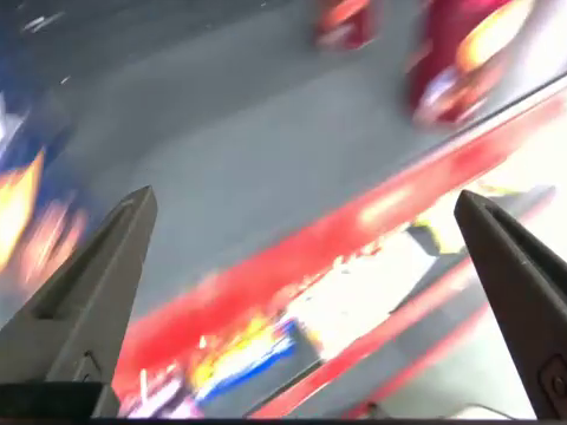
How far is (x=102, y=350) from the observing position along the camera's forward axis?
0.282 ft

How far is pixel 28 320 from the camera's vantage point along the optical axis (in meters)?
0.08

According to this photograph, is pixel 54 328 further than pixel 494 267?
No

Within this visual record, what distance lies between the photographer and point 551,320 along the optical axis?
3.20 inches

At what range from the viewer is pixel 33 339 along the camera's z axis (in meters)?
0.07

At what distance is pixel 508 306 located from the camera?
0.319 feet

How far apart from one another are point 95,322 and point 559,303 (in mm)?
99

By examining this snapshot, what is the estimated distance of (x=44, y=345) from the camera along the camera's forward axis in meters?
0.07

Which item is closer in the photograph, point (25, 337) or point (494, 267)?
point (25, 337)

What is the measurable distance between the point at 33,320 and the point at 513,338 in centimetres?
11.0

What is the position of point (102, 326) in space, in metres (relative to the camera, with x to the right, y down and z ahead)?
(-0.041, 0.026, 0.086)

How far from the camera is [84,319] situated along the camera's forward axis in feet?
0.26

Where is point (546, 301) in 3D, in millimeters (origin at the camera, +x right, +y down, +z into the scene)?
(57, 20, 83)

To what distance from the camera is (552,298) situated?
8.2cm

